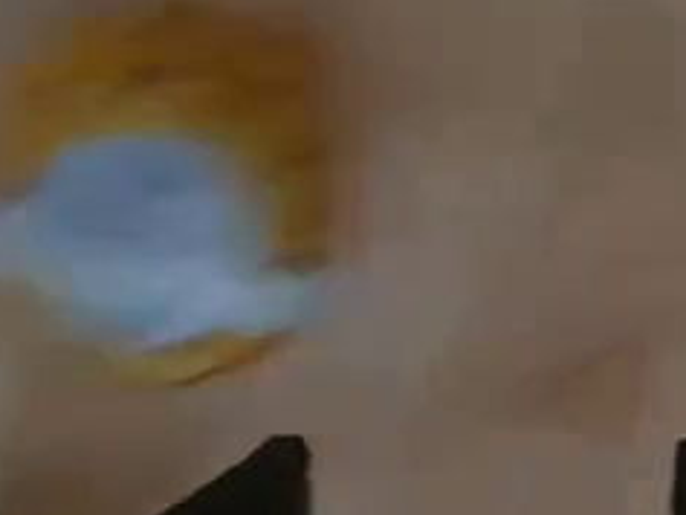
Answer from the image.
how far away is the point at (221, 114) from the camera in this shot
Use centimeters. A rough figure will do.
19 cm
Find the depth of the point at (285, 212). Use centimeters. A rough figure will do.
20 cm
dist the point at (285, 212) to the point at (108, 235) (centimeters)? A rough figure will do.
4 cm
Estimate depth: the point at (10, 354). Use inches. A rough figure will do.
8 in
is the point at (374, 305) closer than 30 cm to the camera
Yes
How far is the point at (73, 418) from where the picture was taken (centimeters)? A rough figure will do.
22 cm
